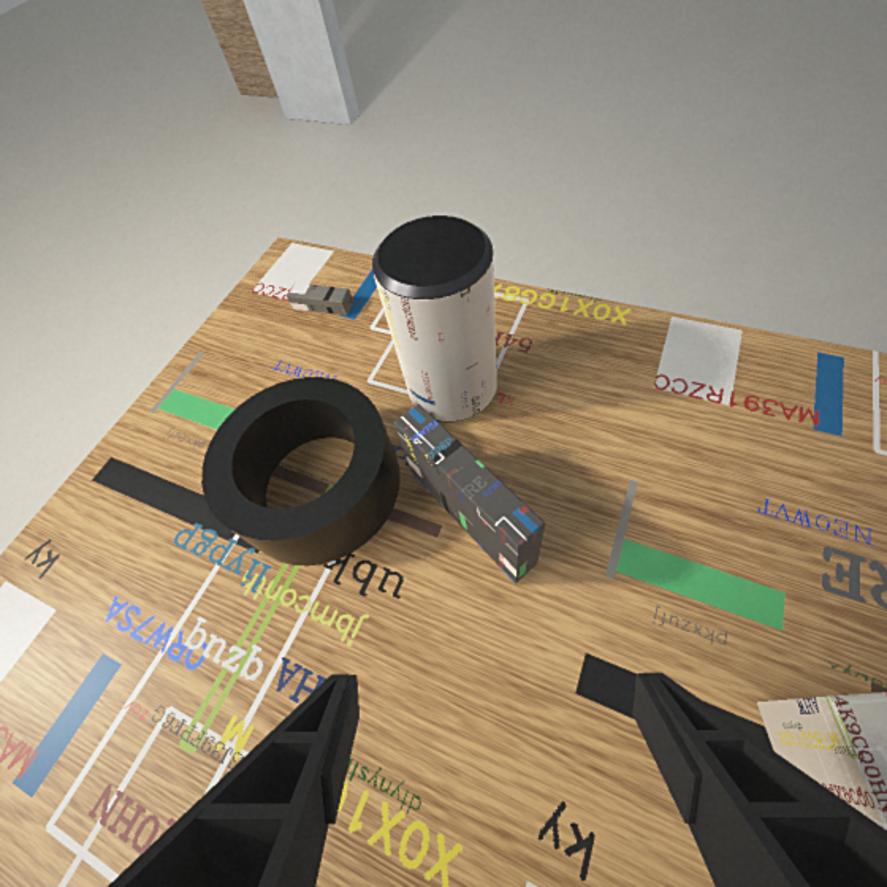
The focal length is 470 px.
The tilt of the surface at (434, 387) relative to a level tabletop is 90°.
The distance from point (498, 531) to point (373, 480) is 80 millimetres.
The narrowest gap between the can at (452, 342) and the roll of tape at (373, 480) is 30 millimetres.
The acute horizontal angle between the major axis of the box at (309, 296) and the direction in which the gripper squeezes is 16°.
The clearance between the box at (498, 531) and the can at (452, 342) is 29 millimetres.
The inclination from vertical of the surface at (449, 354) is 0°.
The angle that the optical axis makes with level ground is 59°.
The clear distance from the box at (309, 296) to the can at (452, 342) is 93 millimetres.
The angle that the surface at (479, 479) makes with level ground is 0°.
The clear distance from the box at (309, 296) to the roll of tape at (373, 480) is 106 millimetres.
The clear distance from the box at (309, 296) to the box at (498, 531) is 167 millimetres.
